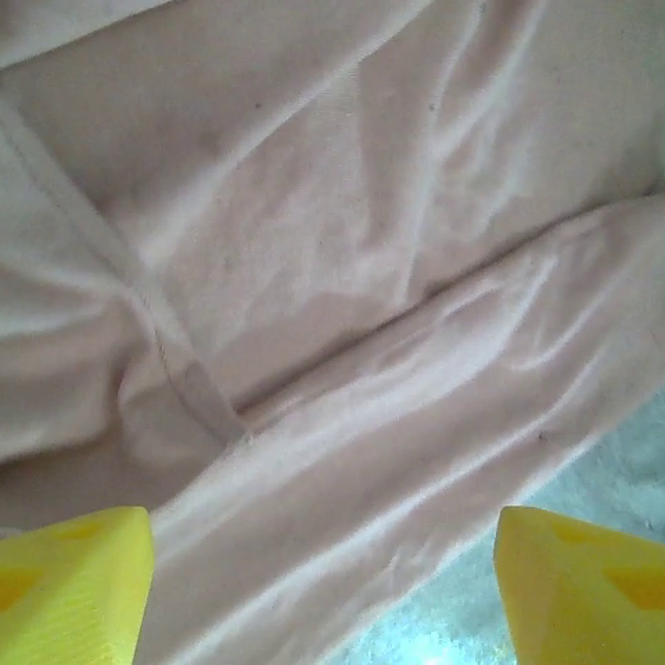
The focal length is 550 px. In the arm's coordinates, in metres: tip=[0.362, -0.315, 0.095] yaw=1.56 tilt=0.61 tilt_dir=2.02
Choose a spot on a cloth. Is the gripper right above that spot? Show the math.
Cloth: at (298, 277)
Going straight down, the gripper lands at: (201, 429)
Gap right in the image ≈ 0.037 m
Gap up in the image ≈ 0.037 m
Image right, in the arm's axes = (cos(yaw), sin(yaw)) = (cos(1.56), sin(1.56)) = (0.011, 1.000)
Image up, in the arm's axes = (-sin(yaw), cos(yaw)) = (-1.000, 0.011)
Move = gap right * image right + gap up * image up = 0.037 * (0.011, 1.000) + 0.037 * (-1.000, 0.011) = (-0.037, 0.037) m
Target = tip + move = (0.362, -0.315) + (-0.037, 0.037) = (0.325, -0.278) m
Distance to move = sqrt((-0.037)^2 + 0.037^2) = 0.052 m
Lined up (within 0.02 m)? 0.052 >= 0.02, so no
